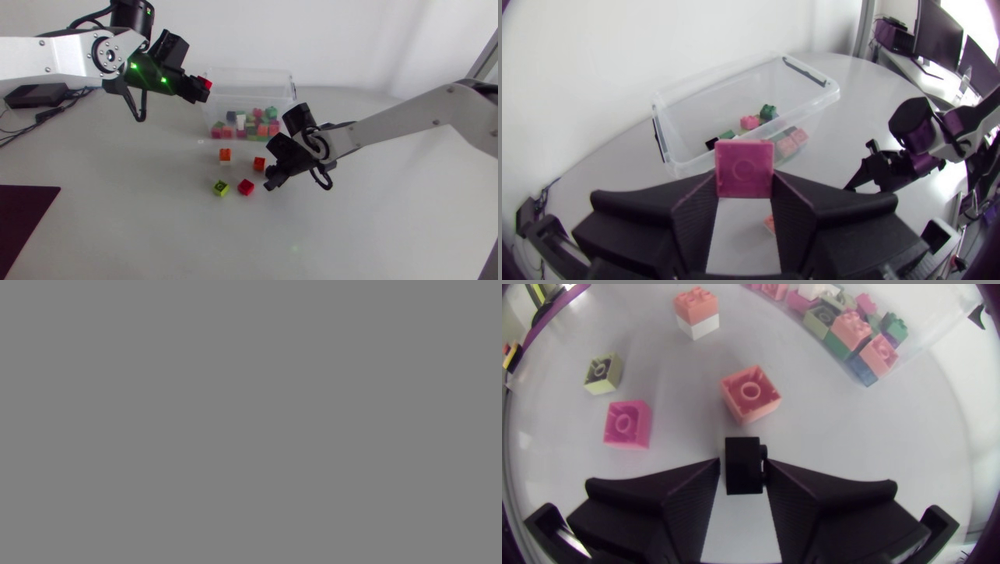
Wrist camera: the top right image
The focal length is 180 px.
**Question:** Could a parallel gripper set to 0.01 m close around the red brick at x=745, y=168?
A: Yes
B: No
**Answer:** B

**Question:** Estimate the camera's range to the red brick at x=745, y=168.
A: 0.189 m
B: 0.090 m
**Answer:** B

